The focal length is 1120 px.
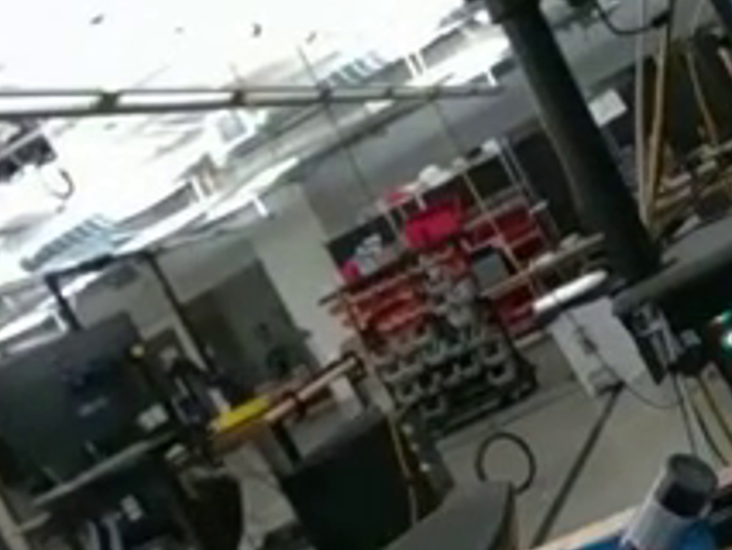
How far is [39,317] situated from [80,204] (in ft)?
1.770

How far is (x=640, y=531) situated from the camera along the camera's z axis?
0.648 meters

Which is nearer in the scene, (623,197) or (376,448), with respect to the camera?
(623,197)

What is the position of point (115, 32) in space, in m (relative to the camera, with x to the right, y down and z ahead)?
(-1.018, -1.010, 4.961)

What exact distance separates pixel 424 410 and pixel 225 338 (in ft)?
3.098

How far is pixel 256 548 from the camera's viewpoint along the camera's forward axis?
4.905 m

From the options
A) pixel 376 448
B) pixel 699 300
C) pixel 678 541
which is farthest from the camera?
pixel 376 448

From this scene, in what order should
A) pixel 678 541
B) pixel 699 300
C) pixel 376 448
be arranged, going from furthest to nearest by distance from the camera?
pixel 376 448 → pixel 699 300 → pixel 678 541

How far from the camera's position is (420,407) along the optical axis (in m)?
5.090

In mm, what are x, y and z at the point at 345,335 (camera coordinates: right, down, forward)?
(-74, 275, 5147)

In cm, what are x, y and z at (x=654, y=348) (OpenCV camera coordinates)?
(30.8, 7.8, 115.3)

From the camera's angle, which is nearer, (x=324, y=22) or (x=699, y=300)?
(x=699, y=300)

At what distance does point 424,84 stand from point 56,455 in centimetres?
226.1

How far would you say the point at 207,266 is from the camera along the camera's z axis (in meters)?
5.287

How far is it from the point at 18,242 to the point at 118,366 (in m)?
1.175

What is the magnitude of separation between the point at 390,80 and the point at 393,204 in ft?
1.858

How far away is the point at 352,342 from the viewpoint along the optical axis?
5136 millimetres

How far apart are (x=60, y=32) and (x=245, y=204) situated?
3.480 ft

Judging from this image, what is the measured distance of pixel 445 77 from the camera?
5.177 m

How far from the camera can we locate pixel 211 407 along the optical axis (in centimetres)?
508.0

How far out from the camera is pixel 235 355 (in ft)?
16.879

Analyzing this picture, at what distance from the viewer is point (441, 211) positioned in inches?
201.32

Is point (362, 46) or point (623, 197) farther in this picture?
point (362, 46)
